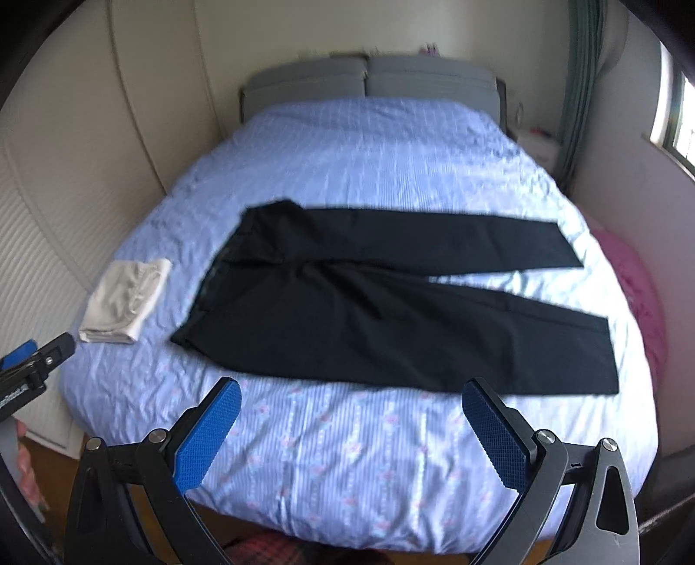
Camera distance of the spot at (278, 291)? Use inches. about 19.3in
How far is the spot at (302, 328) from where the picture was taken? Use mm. about 448mm
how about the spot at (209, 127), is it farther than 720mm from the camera yes
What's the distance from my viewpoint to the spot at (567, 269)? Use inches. about 18.8in
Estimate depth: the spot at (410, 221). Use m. about 0.589m
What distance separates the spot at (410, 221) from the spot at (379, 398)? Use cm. about 40.2cm
